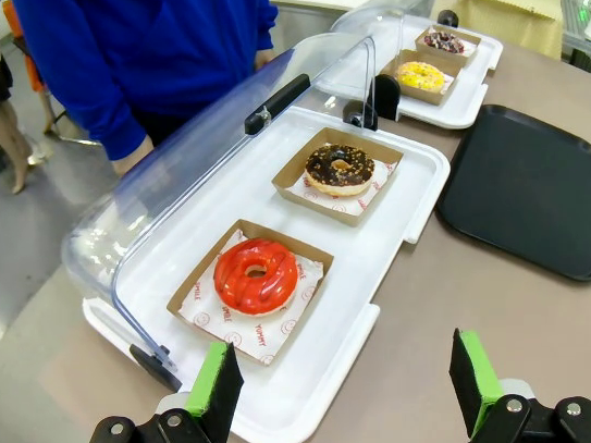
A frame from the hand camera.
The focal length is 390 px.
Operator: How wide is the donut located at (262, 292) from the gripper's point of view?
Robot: 9.1 centimeters
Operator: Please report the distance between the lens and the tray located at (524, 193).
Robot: 53.6 centimeters
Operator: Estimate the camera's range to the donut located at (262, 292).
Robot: 40.1 centimeters
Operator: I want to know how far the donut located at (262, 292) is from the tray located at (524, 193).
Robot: 41.0 centimeters
